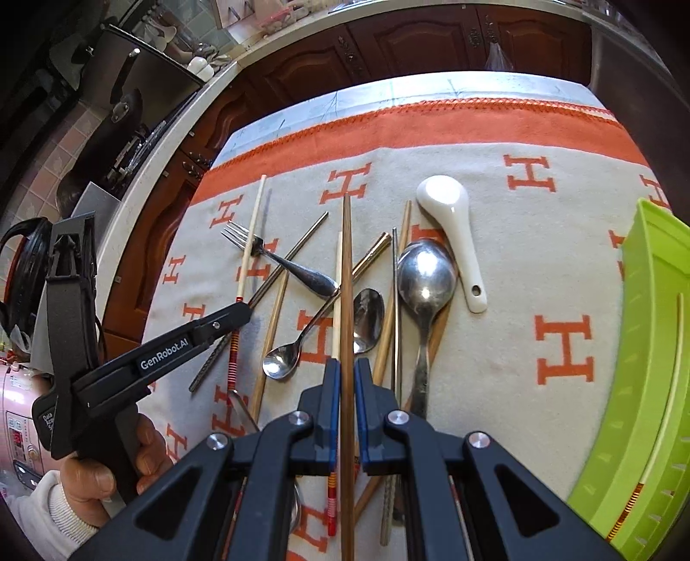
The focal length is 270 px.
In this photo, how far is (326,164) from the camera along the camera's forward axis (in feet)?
0.856

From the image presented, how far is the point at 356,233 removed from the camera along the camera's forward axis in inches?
8.35

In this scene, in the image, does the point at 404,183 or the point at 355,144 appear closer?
the point at 404,183

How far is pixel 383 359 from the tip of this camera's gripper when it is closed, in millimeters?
43

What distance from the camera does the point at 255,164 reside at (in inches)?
12.72

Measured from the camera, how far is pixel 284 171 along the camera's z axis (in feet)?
0.940

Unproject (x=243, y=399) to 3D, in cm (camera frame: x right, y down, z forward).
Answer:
(-8.7, 8.7, 20.1)

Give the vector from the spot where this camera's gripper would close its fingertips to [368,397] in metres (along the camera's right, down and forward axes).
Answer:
(0.007, -0.001, -0.040)

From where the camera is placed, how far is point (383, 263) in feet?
0.635

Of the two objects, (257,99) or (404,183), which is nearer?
(404,183)

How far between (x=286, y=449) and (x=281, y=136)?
39.7 cm

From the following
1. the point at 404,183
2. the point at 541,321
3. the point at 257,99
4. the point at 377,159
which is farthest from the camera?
the point at 257,99

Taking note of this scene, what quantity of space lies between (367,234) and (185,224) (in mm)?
315

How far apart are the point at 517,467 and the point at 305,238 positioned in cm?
22.3

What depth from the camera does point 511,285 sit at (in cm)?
15.1

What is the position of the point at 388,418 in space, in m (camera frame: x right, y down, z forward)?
(0.014, 0.039, 0.079)

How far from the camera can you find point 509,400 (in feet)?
0.422

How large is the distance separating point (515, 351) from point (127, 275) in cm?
54.3

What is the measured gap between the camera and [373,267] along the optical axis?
0.642ft

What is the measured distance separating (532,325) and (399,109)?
269 millimetres

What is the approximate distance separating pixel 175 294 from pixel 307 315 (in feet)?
0.712

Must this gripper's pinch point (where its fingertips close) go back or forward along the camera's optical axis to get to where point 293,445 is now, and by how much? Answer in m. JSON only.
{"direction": "back", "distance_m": 0.060}

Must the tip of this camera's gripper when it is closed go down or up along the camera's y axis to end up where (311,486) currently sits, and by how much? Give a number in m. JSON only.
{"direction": "down", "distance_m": 0.100}

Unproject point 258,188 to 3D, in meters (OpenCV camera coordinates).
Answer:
(-0.109, -0.134, 0.295)

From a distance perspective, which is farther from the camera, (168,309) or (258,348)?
(168,309)

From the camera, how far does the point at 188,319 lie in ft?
0.878

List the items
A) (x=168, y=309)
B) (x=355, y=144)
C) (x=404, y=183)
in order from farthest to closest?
1. (x=168, y=309)
2. (x=355, y=144)
3. (x=404, y=183)
